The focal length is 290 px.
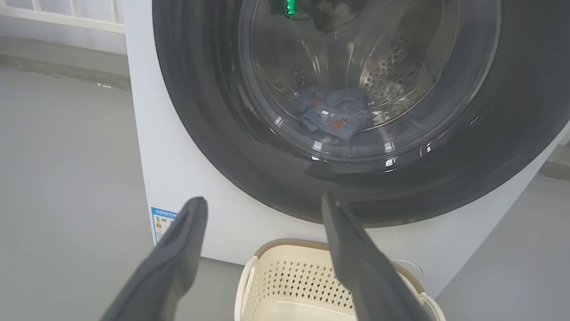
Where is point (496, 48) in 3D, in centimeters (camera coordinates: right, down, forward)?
(23.3, -12.3, 32.3)

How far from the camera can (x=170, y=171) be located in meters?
0.48

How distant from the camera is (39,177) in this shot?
0.73 metres

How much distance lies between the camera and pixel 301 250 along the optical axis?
1.718 ft

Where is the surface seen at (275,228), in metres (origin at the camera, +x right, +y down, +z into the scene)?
(-0.017, 0.127, 0.527)

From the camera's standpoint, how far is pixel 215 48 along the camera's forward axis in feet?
1.19

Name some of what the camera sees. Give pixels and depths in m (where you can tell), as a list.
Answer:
- clothes [331, 112]
- white railing [14, 10]: 1.165 m

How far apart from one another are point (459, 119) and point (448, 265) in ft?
1.00

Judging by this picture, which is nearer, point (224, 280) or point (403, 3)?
point (403, 3)

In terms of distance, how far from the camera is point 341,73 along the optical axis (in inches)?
15.30

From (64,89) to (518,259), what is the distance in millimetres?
1712

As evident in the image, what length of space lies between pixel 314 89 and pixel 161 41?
0.670ft

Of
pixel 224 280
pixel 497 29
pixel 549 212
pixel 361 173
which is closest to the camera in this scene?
pixel 497 29

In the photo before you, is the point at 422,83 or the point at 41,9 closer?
the point at 422,83

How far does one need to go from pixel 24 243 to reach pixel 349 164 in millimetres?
678

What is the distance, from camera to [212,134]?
0.40 m

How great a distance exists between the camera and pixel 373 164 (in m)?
0.42

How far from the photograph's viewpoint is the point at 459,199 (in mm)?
397
